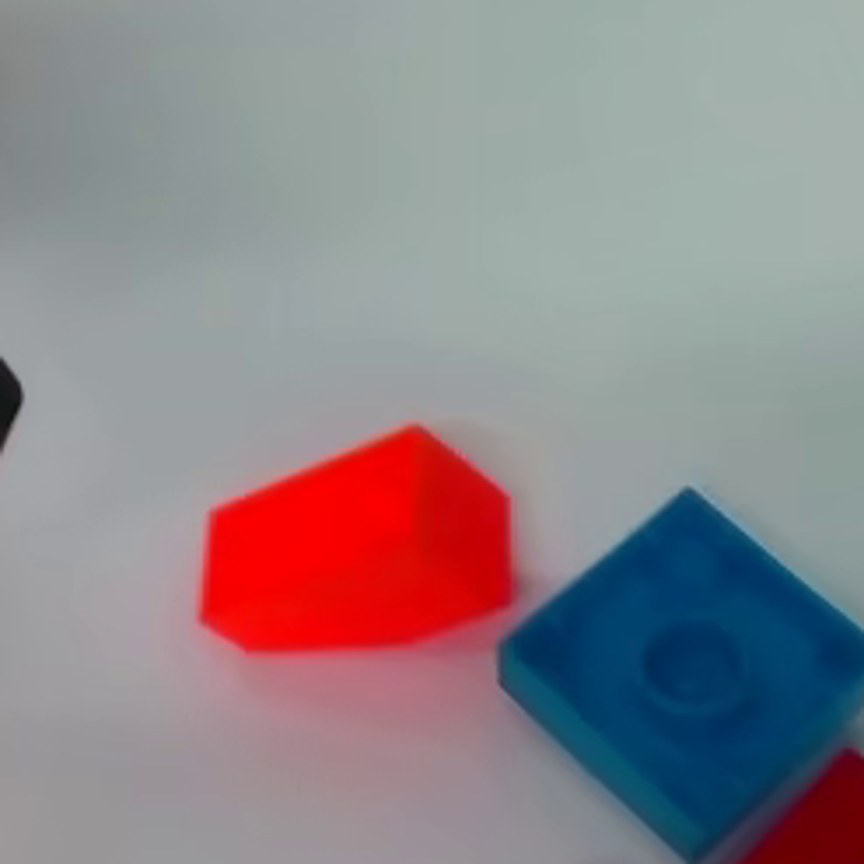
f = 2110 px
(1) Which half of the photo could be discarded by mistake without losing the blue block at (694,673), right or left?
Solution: left
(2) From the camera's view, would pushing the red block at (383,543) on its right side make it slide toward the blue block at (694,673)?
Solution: no
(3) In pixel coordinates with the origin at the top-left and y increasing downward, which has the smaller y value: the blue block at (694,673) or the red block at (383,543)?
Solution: the red block
